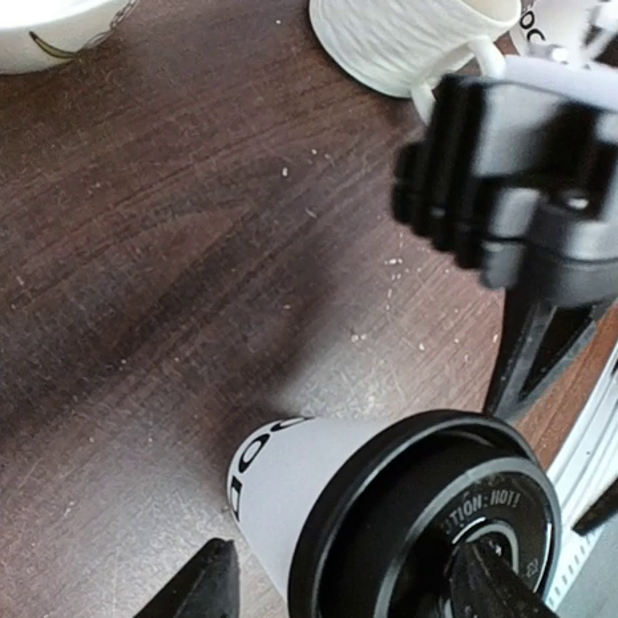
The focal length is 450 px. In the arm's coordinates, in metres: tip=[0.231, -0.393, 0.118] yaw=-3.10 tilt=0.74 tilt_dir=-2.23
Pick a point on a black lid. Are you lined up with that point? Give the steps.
Black lid: at (425, 520)
Where the gripper would land if it went straight down: (347, 563)
Offset right in the image ≈ 0.011 m
Offset up in the image ≈ 0.013 m
Image right, in the arm's axes = (cos(yaw), sin(yaw)) = (cos(-3.10), sin(-3.10)) = (-0.999, -0.042)
Image up, in the arm's axes = (-sin(yaw), cos(yaw)) = (0.042, -0.999)
Move = offset right · image right + offset up · image up = 0.011 · (-0.999, -0.042) + 0.013 · (0.042, -0.999) = (-0.010, -0.013) m
Goal = tip + move = (0.231, -0.393) + (-0.010, -0.013) = (0.221, -0.406) m
Distance to move = √((-0.010)² + (-0.013)²) = 0.016 m
Lined up (within 0.02 m)? 0.016 < 0.02, so yes
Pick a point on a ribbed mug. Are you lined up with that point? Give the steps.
Ribbed mug: at (411, 40)
Where the gripper would land if it went straight down: (347, 563)
Offset right in the image ≈ 0.067 m
Offset up in the image ≈ 0.213 m
Image right, in the arm's axes = (cos(yaw), sin(yaw)) = (cos(-3.10), sin(-3.10)) = (-0.999, -0.042)
Image up, in the arm's axes = (-sin(yaw), cos(yaw)) = (0.042, -0.999)
Move = offset right · image right + offset up · image up = 0.067 · (-0.999, -0.042) + 0.213 · (0.042, -0.999) = (-0.058, -0.216) m
Goal = tip + move = (0.231, -0.393) + (-0.058, -0.216) = (0.173, -0.609) m
Distance to move = √((-0.058)² + (-0.216)²) = 0.224 m
Lined up (within 0.02 m)? 0.224 ≥ 0.02, so no
